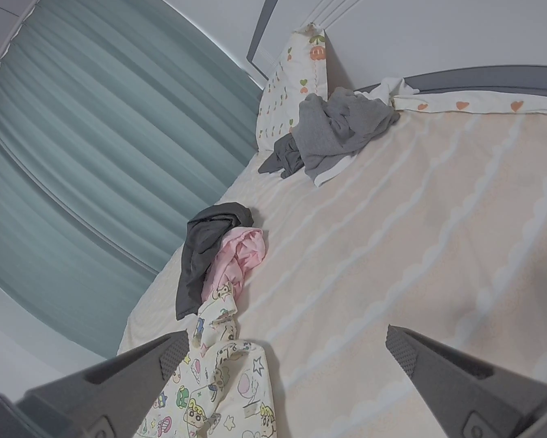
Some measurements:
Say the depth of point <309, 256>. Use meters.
Around 0.336 meters.
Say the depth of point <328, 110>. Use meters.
Around 0.441 meters.
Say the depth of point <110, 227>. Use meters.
Around 1.452 meters.
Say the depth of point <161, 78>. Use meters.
Around 1.227 meters.
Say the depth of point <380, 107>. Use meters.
Around 0.368 meters.
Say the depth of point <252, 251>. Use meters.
Around 0.458 meters.
